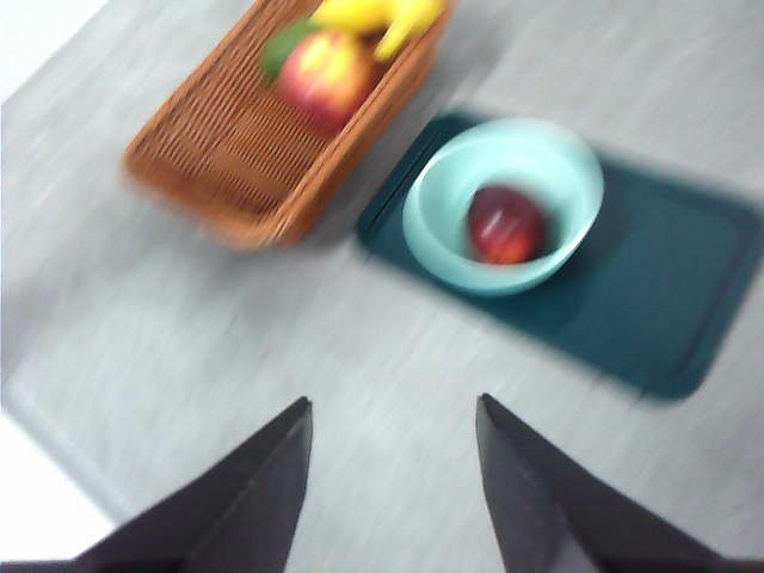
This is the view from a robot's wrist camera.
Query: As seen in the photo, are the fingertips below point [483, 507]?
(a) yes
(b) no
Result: b
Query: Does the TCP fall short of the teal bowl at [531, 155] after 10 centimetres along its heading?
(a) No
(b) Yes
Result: b
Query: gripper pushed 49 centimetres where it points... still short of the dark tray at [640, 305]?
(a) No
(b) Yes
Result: a
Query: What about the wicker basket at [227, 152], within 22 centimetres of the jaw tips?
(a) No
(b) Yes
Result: a
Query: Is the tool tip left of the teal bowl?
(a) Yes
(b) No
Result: a
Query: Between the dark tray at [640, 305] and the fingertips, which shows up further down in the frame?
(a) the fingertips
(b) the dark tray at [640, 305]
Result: a
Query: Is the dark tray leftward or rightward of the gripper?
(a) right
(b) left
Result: a
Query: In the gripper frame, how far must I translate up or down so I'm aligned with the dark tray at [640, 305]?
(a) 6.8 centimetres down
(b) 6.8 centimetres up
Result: a
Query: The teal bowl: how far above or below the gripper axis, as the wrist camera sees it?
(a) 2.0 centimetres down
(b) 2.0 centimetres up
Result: b
